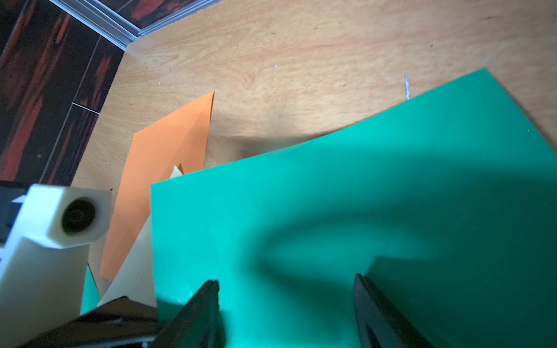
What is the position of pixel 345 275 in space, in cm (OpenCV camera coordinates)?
(3.1, 4.3, 9.2)

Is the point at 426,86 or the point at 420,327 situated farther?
the point at 426,86

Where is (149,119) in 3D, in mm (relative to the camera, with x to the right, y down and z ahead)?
(-190, -75, 301)

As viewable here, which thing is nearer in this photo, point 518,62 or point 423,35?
point 518,62

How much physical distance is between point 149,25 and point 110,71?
0.543 feet

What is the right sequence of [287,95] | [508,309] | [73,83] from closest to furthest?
[508,309], [287,95], [73,83]

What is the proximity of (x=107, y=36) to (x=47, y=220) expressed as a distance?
0.63 m

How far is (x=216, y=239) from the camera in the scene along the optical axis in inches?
4.61

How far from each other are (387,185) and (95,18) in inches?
27.79

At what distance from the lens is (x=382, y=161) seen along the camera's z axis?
10.0 cm

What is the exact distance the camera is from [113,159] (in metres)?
0.34

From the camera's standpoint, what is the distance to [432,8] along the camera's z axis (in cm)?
11.0

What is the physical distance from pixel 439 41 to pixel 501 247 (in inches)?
3.76

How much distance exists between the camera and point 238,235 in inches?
4.60

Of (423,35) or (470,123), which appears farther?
(423,35)

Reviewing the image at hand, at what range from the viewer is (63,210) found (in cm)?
10.1

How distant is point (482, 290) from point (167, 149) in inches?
10.93

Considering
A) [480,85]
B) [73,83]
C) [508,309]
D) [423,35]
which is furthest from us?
[73,83]

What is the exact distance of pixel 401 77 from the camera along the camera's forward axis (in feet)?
0.36

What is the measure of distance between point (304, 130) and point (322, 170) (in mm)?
38

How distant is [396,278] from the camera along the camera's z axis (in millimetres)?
83

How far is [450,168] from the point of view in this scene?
8.6cm

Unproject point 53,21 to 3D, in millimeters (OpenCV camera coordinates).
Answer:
(-495, -313, 454)
